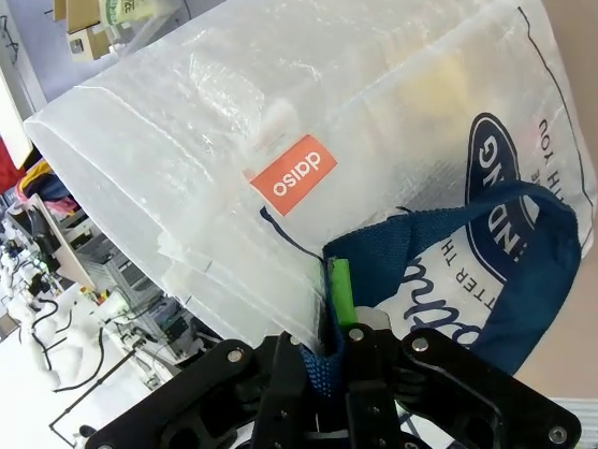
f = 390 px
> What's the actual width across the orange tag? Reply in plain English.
About 0.5 inches, judging by the image.
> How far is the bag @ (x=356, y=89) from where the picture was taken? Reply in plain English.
It's roughly 5.0 inches from the lens.
